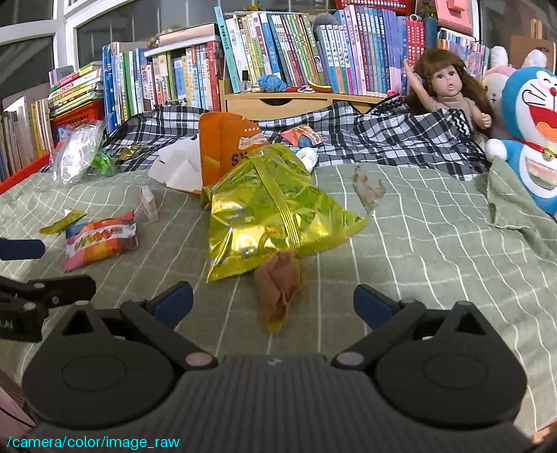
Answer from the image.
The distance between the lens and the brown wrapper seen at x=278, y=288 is 6 in.
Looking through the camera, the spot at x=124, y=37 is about 27 in away.
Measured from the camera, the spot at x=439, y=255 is 8 in away.
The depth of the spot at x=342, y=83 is 20 in.
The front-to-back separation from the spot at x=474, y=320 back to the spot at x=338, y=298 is 4 in.
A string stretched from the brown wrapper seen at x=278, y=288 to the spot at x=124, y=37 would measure 44 in.
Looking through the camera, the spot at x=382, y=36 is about 18 in away.
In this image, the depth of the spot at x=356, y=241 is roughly 9 in.
